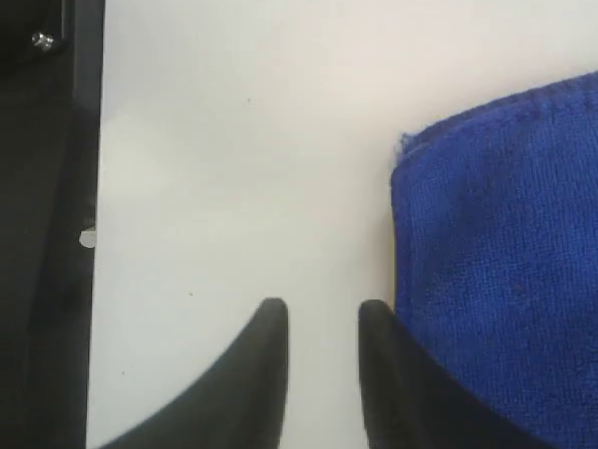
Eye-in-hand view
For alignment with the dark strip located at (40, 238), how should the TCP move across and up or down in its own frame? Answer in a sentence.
The in-plane displacement from the gripper axis to the dark strip located at (40, 238) amounts to 5.5 in to the left and 1.2 in down.

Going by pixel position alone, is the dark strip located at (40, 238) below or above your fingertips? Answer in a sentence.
The dark strip located at (40, 238) appears above the fingertips in the picture.

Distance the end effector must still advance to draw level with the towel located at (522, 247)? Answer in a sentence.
For the fingertips to be even with the towel located at (522, 247), the arm must advance 1.2 in.

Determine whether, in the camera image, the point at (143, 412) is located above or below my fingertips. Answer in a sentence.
The point at (143, 412) appears below the fingertips in the camera image.

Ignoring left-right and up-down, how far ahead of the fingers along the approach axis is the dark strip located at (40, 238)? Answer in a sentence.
The fingertips would draw level with the dark strip located at (40, 238) after a forward move of 5.2 in.

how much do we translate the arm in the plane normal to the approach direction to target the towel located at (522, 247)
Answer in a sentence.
For a straight-on approach to the towel located at (522, 247), shift the end effector 2.3 in to the right and 0.4 in up.

